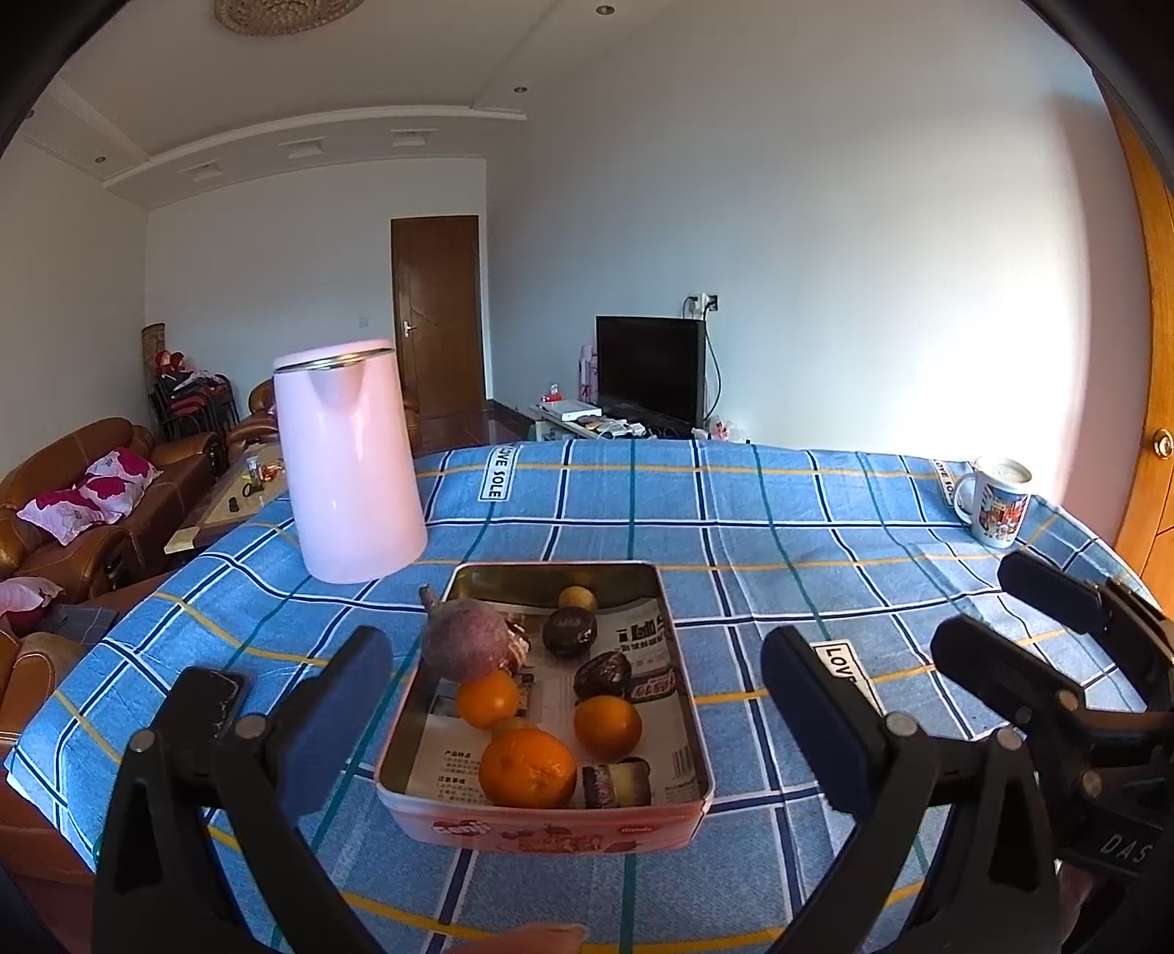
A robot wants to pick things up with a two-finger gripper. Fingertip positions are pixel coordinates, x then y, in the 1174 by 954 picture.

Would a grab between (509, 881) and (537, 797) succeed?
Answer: Yes

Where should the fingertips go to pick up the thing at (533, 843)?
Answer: [[514, 875], [531, 802]]

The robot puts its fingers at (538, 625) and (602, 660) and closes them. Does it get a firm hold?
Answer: Yes

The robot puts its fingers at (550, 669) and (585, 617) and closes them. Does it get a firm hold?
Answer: No

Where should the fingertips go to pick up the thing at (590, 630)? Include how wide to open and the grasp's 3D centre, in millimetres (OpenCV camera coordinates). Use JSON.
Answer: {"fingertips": [[529, 642], [611, 639]], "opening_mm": 57, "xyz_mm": [-3, 97, 303]}

